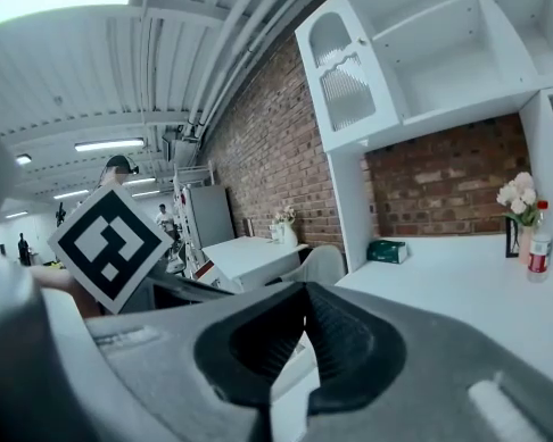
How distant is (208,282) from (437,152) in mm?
2069

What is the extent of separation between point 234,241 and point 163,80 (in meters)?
2.325

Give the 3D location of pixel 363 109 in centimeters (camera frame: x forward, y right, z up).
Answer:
(44.5, 28.3, 36.9)

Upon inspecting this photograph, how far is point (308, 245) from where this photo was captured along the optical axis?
135.3 centimetres

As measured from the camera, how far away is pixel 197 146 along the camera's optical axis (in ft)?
10.739

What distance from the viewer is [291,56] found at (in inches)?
38.00

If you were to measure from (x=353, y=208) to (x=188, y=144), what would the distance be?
3665 mm

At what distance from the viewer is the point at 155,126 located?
2.678m

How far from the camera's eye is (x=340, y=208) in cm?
64.5

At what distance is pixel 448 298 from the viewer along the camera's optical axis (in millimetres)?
328

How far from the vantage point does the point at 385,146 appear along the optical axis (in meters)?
0.619

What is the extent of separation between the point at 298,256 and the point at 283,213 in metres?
0.345

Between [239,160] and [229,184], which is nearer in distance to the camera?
[239,160]

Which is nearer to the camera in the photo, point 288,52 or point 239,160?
point 288,52

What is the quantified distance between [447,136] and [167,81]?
2937 mm

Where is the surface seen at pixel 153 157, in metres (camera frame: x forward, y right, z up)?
(3.797, -3.202, 1.489)

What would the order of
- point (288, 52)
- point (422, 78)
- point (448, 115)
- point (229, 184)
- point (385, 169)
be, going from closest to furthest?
point (448, 115)
point (422, 78)
point (385, 169)
point (288, 52)
point (229, 184)

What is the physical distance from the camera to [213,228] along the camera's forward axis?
7.993 ft

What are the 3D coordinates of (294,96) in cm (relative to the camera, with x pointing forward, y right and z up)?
(107.0, 10.6, 93.3)

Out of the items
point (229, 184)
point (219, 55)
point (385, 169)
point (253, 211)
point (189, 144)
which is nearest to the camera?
point (385, 169)

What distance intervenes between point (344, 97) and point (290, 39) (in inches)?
43.33

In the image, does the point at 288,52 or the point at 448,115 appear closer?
the point at 448,115

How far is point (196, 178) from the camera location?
2981 mm
